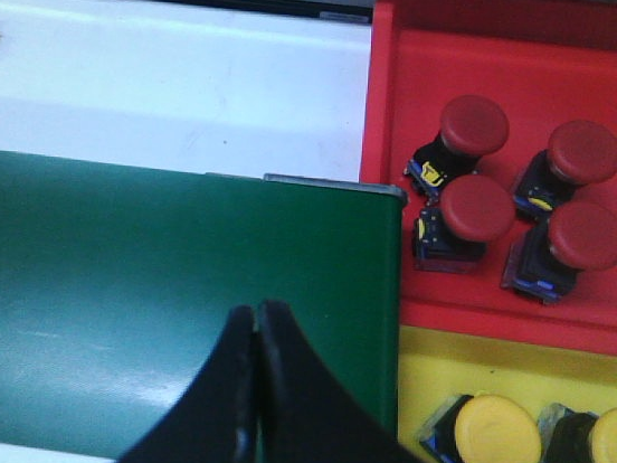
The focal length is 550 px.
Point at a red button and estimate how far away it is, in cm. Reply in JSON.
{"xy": [476, 207], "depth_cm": 28.9}
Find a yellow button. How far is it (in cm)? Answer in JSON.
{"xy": [496, 433], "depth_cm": 25.0}
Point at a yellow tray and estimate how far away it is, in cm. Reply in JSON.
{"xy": [442, 364], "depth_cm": 33.0}
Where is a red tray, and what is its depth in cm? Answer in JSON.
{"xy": [535, 54], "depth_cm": 41.7}
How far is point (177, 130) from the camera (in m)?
0.40
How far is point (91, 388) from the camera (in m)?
0.26
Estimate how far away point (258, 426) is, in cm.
9.8
